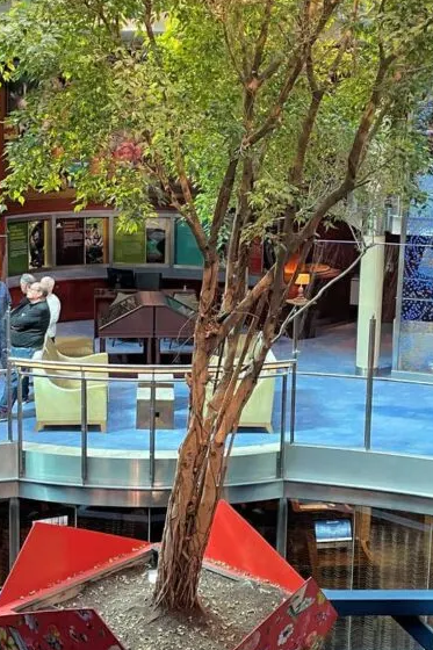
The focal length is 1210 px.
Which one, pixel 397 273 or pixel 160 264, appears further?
pixel 160 264

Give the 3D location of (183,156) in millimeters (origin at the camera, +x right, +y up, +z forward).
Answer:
(-142, 740, 5269)

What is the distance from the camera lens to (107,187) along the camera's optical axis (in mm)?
5531

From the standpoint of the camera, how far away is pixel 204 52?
5.36 m

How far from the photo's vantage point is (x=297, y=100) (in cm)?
557

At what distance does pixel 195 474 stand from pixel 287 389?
275cm

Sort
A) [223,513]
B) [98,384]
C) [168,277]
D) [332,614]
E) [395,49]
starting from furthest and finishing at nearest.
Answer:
[168,277]
[98,384]
[223,513]
[332,614]
[395,49]

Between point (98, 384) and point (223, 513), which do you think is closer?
point (223, 513)

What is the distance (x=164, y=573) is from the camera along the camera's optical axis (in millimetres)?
5654

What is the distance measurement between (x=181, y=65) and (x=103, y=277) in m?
10.1

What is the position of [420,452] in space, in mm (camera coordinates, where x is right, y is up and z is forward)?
(1368, -851, 8186)

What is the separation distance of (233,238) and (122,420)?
2.96 m

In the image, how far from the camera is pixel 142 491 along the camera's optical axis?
26.5 ft

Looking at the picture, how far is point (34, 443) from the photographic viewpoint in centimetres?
815

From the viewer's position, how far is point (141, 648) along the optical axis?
17.8 ft

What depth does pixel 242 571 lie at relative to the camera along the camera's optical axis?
637 cm

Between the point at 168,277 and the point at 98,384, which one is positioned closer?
the point at 98,384

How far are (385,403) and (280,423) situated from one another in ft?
2.38

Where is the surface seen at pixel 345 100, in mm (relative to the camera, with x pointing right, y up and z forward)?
(601, 1049, 5640)

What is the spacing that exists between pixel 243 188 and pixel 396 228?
5.27 metres

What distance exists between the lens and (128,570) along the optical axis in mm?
6282

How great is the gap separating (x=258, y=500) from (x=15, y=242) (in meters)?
7.56

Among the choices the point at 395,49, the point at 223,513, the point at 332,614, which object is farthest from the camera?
the point at 223,513
